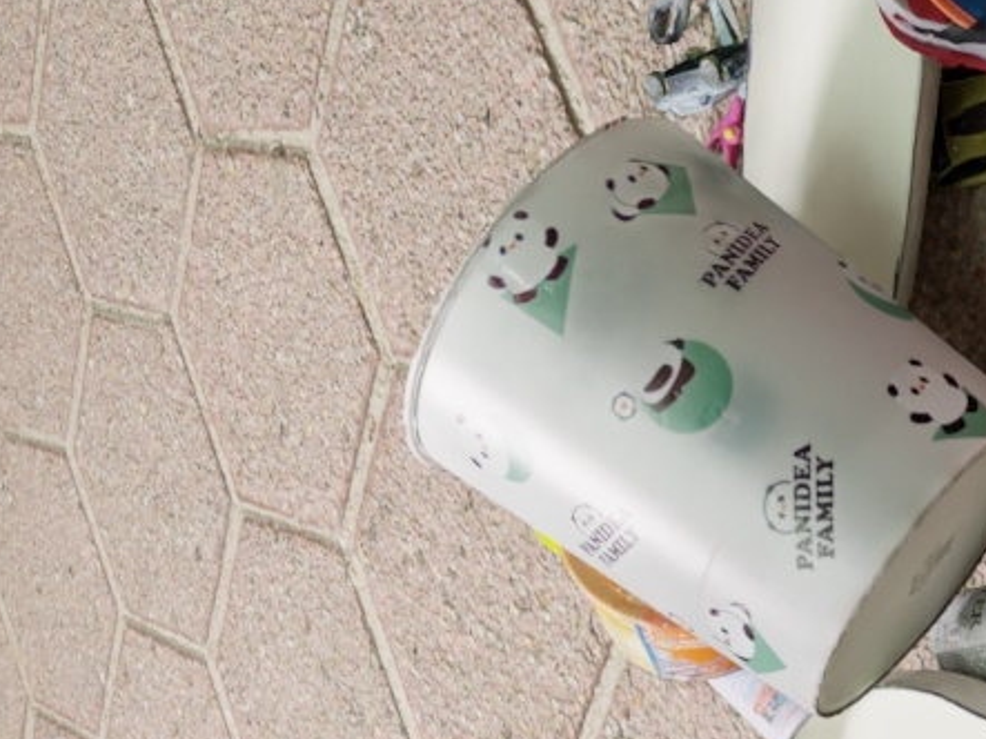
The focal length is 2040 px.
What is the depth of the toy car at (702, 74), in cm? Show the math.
Endpoints: (648, 99), (748, 51)
Physical span ~ 6.5 cm
Apparent span = sqrt((748 - 648)**2 + (99 - 51)**2) = 111 px
Depth = focal length * physical span / apparent span = 2040 * 6.5 / 111 = 119.5 cm
